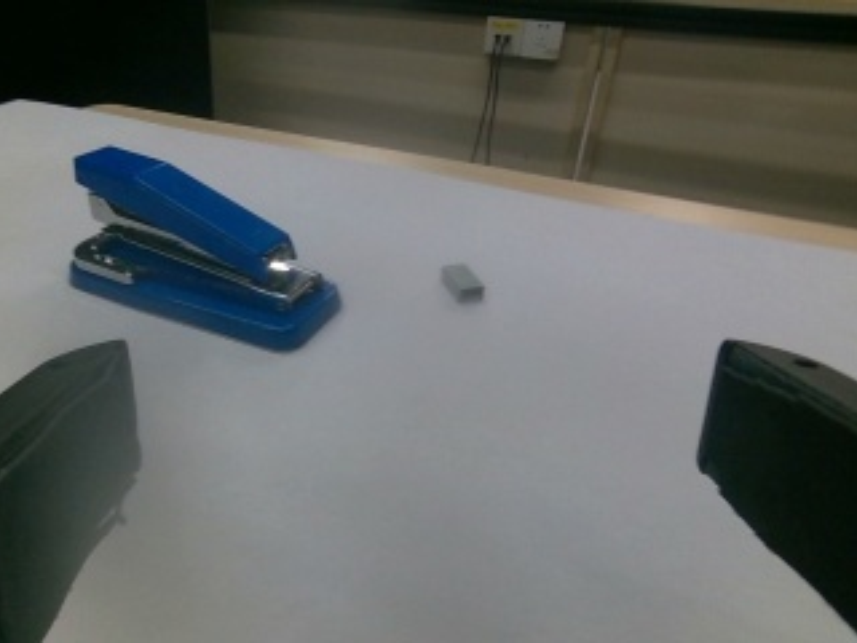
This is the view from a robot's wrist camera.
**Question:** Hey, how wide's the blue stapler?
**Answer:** My estimate is 2.3 inches.

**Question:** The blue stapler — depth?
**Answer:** 10.4 inches or so.

